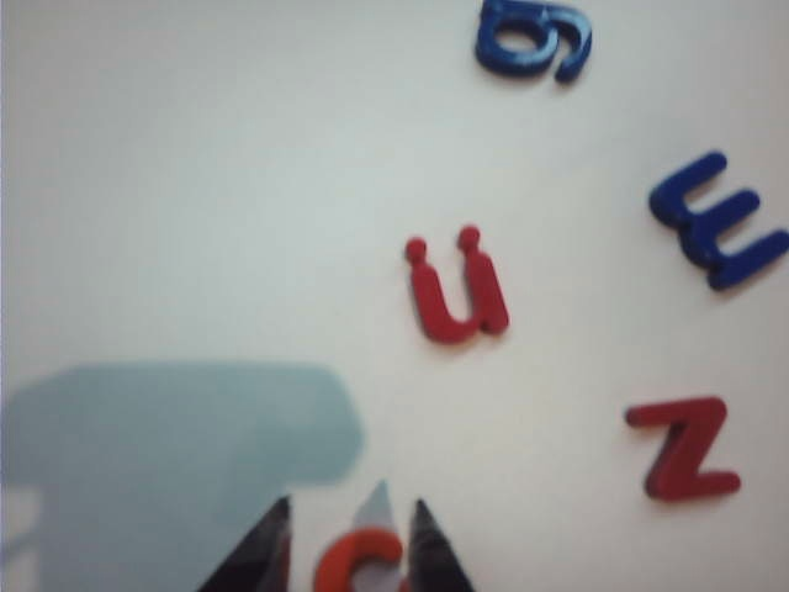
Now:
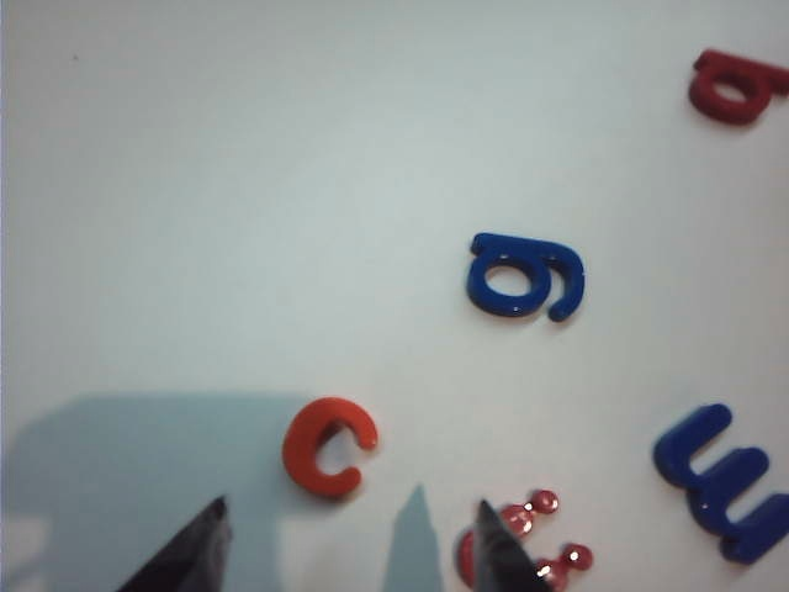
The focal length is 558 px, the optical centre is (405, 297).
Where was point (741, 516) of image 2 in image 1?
[736, 251]
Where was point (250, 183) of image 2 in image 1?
out of view
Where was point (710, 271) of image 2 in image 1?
[713, 42]
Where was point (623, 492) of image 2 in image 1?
[617, 232]
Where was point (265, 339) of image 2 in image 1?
[274, 92]
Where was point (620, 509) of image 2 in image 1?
[613, 246]
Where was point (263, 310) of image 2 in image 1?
[271, 65]
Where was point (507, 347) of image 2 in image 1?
[510, 104]
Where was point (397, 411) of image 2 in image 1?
[402, 158]
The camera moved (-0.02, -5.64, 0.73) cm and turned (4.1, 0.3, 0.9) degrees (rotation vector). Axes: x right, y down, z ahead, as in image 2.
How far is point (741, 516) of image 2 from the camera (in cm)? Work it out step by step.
In image 1: (736, 251)
Lens distortion: small
With the camera's turn undone = (736, 251) rotated by (-4.1, -0.3, -0.9) degrees = (730, 286)
Disparity in y = 286 − 516 = -230 px
Pixels from centre = 286 − 297 = -11 px
Depth = (focal length × move down − pixels from centre × move ahead) ÷ disparity = (558 × (-5.64) − (-11) × 0.73) ÷ (-230) = (-3147.12 − (-8.03)) ÷ (-230) = -3139.09 ÷ (-230) = 13.6 cm
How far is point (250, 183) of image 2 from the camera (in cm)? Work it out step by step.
In image 1: out of view, so can't triangulate
Estimated depth ≈ 16.7 cm
